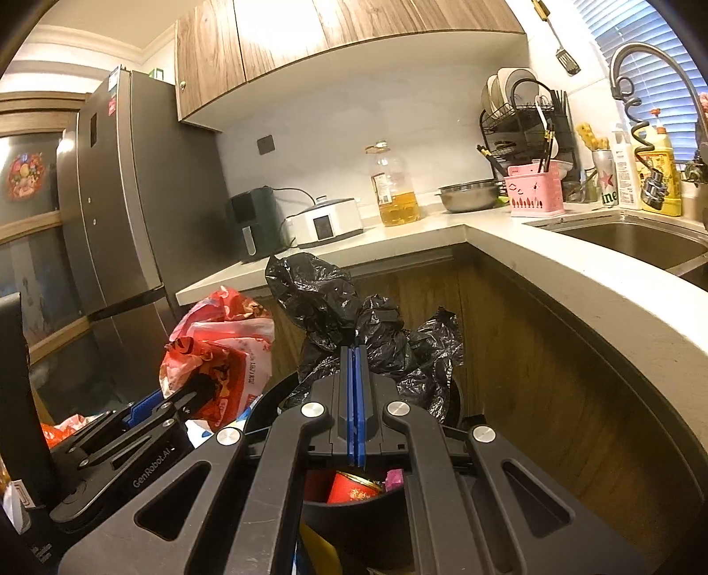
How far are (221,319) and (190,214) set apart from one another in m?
1.053

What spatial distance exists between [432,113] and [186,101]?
3.687 ft

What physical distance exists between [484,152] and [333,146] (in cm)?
76.9

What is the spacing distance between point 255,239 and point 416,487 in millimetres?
1126

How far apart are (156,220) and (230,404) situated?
37.19 inches

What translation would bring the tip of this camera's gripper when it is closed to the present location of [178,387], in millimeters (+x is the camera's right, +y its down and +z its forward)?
(-110, 25, 9)

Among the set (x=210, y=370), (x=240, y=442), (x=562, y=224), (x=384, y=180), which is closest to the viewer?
(x=240, y=442)

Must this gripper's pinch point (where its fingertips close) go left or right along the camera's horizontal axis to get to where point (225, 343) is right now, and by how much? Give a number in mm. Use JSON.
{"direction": "left", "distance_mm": 86}

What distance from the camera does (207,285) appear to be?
832mm

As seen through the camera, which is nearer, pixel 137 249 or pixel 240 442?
pixel 240 442

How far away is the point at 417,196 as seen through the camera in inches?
46.52

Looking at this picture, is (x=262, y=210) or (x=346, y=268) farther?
(x=262, y=210)

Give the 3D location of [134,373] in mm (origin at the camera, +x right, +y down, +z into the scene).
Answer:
(-978, 380, 893)

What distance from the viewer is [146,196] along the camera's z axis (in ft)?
2.413

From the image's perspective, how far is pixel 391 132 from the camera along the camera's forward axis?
1.110 metres

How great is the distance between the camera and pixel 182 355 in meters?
0.147

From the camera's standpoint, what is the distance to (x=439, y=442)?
62 mm

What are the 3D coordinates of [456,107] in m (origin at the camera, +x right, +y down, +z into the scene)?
(0.495, -0.863, 1.017)

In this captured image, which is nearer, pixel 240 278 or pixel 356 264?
pixel 356 264

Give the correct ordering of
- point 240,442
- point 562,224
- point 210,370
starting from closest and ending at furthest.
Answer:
point 240,442 < point 210,370 < point 562,224

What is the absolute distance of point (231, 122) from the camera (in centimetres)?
111.9

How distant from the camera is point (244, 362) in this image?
17.3cm

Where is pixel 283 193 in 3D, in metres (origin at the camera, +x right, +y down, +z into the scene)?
(-0.336, -0.465, 1.248)

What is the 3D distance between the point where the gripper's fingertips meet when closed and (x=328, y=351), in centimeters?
1.8

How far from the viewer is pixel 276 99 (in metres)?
1.043

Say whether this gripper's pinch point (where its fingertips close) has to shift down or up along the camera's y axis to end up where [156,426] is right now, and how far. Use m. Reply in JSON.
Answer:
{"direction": "down", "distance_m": 0.026}

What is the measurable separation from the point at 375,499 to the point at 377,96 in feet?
4.587
